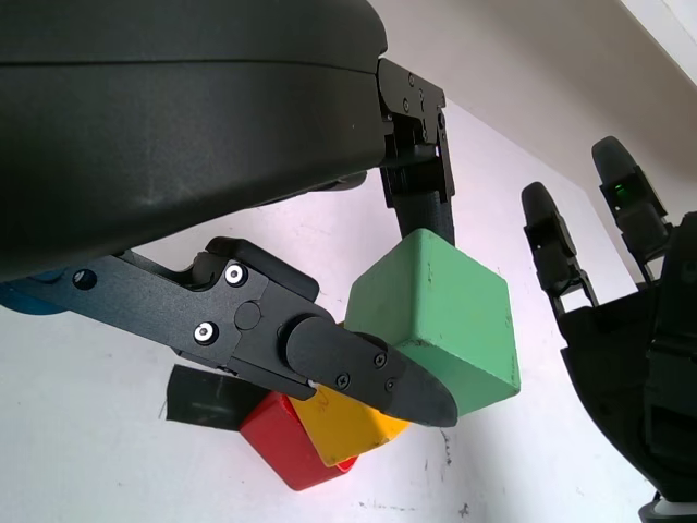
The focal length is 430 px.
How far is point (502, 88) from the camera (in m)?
0.566
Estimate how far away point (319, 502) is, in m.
0.217
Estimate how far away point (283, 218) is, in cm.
30.3
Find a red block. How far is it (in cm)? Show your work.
Location: (272, 429)
Edges: (253, 411), (331, 479)
Size in the image = √((331 - 253)² + (479 - 411)²) = 103 px
Physical size ≈ 4.7 cm
Distance = focal length × physical size / size in the image = 430 × 4.7 / 103 = 19.6 cm
